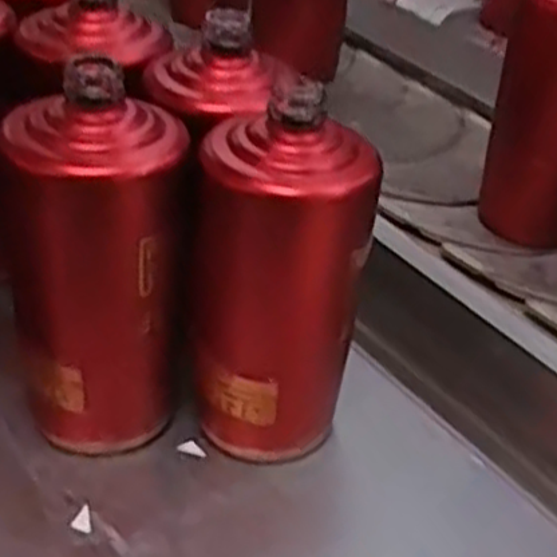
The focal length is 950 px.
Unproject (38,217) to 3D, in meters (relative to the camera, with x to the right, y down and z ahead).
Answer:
(-0.106, -0.027, 0.436)

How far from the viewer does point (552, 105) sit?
61.2 cm

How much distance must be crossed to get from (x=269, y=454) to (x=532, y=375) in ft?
0.509

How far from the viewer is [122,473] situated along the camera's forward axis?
19.25 inches

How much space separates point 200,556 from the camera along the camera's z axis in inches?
17.57

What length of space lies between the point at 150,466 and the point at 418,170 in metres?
0.341

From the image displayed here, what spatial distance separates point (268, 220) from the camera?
1.410ft

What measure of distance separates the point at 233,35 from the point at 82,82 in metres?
0.099

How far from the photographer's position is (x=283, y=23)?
840 millimetres

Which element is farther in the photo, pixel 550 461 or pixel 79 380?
pixel 550 461

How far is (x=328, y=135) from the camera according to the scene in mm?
435

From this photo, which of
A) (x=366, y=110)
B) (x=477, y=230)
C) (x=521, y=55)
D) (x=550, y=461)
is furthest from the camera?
(x=366, y=110)

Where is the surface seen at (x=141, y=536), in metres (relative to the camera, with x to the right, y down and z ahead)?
(-0.065, 0.122, 0.455)

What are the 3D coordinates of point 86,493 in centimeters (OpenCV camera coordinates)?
(-9.5, 10.6, 47.7)

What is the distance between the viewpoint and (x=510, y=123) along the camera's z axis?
2.071ft

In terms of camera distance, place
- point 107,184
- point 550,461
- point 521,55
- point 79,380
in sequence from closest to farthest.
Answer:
point 107,184, point 79,380, point 550,461, point 521,55

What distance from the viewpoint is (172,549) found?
0.449m

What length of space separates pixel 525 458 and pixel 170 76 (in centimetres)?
29.5

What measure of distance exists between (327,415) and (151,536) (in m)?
0.114

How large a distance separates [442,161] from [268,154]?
1.134 ft

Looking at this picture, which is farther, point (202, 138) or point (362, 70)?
point (362, 70)

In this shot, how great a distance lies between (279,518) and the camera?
46.6cm

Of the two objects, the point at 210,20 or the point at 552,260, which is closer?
the point at 210,20
